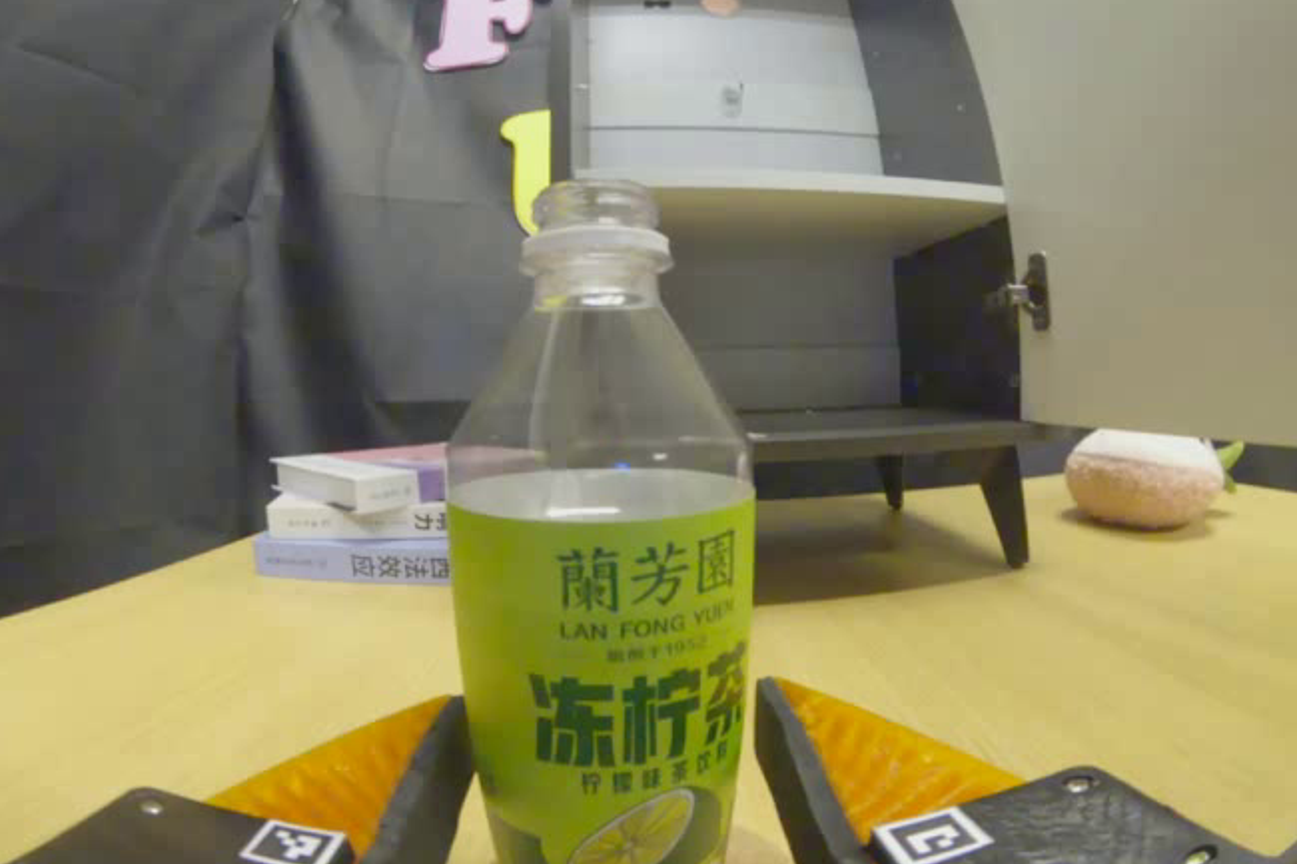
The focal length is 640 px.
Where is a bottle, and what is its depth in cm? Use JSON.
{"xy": [603, 501], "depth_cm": 8.9}
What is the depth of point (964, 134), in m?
0.26
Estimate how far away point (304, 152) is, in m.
0.55
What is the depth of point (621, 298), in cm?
10.5
